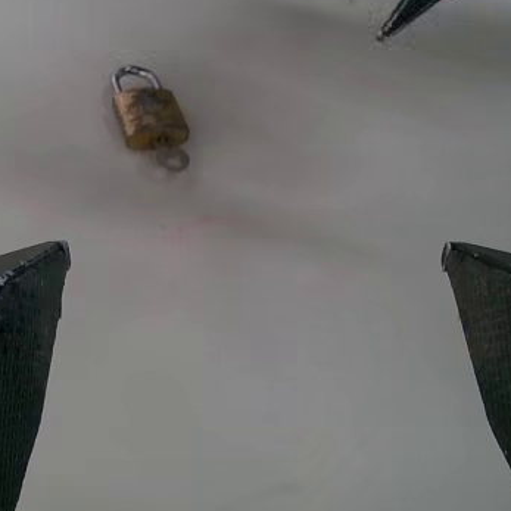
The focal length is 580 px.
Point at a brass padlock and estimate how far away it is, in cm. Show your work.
Position in the image: (149, 112)
Opposite edges: (122, 128), (181, 108)
Size in the image = √((181 − 122)² + (128 − 108)²) = 62 px
Physical size ≈ 2.3 cm
Depth = focal length × physical size ÷ size in the image = 580 × 2.3 ÷ 62 = 21.5 cm
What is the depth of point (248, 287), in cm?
17.7
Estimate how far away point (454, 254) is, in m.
0.098
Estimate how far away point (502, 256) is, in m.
0.089
